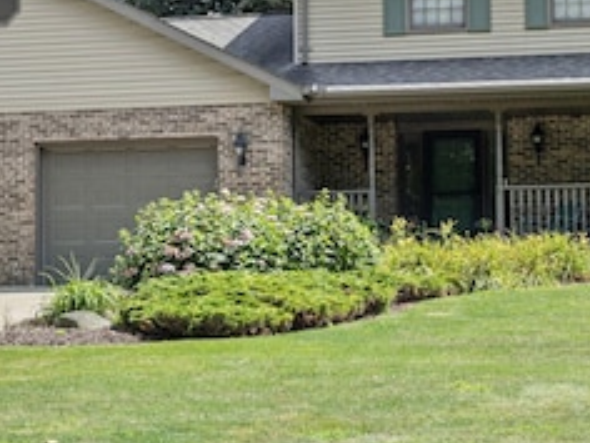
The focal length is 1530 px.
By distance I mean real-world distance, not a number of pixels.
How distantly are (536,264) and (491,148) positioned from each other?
19.7 feet

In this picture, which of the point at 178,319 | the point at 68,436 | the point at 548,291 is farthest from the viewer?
the point at 548,291

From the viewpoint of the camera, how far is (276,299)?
13.5 metres

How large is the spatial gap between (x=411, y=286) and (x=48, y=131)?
25.7ft

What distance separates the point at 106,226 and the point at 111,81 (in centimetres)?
209

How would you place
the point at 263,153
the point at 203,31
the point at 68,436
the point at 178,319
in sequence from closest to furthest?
the point at 68,436 → the point at 178,319 → the point at 263,153 → the point at 203,31

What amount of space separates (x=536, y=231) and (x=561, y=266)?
4204 millimetres

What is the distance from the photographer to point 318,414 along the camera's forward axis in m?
8.71

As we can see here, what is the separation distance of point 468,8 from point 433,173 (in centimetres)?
289

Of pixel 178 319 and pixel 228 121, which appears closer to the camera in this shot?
pixel 178 319

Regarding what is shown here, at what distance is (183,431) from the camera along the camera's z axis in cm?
825

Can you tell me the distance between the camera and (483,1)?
2232cm

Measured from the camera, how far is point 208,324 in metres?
13.1

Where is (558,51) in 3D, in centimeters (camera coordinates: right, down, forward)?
(385, -247, 2198)

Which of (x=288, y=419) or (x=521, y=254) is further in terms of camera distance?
(x=521, y=254)

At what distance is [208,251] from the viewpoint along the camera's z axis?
1551 centimetres

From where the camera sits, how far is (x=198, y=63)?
21693 mm

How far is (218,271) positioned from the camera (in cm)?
1509

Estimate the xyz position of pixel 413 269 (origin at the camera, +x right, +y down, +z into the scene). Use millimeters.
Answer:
(1343, 537, 17285)

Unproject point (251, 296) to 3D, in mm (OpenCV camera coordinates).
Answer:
(-375, 651, 13514)

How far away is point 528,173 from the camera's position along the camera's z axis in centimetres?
2322

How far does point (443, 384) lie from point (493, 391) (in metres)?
0.44

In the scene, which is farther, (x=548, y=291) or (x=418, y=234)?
(x=418, y=234)
